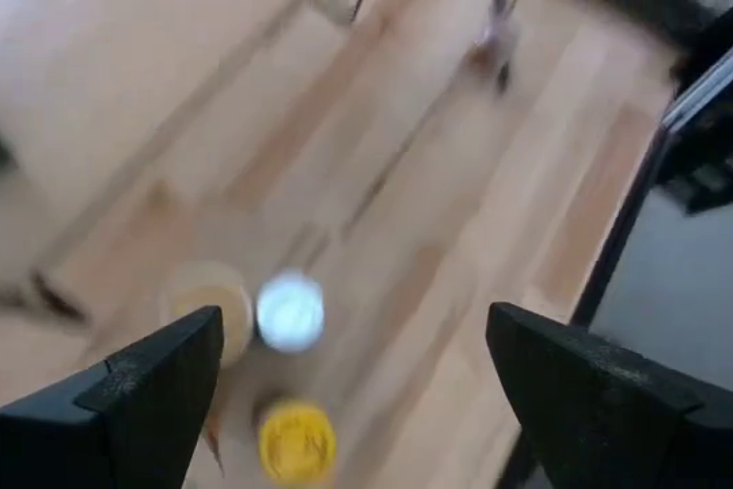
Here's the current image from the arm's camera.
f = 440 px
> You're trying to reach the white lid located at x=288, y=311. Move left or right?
left
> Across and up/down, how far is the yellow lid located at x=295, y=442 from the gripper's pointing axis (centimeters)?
1.9 to the left / 14.6 down
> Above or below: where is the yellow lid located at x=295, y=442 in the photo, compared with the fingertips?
Below.
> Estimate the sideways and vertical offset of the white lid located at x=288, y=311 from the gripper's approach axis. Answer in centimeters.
2.4 to the left / 7.9 down
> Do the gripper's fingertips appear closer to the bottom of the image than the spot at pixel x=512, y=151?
Yep.
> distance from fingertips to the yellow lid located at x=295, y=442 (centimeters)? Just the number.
18.5
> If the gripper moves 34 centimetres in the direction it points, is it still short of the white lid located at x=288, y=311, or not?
Nope.
